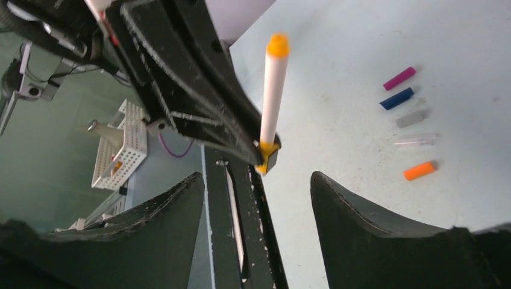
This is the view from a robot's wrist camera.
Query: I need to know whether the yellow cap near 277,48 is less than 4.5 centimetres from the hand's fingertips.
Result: no
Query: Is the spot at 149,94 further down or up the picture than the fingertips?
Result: up
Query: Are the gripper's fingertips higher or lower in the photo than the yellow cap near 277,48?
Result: lower
